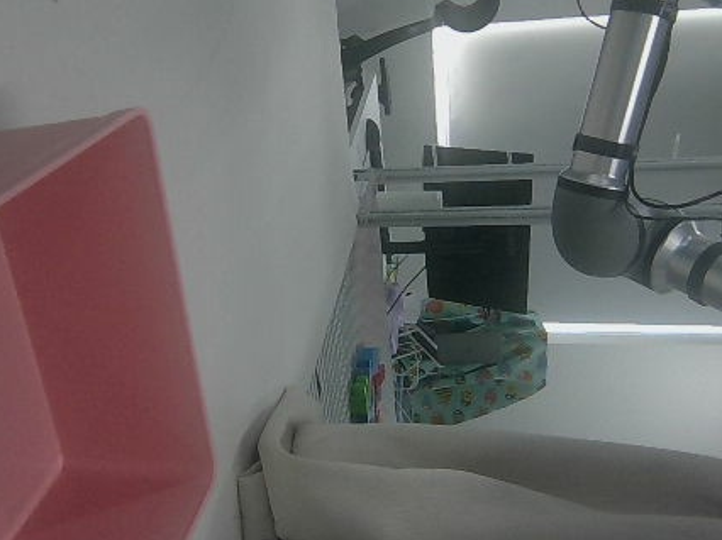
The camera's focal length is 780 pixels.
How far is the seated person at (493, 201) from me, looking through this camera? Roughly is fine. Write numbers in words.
Not in this picture
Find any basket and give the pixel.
(27, 396)
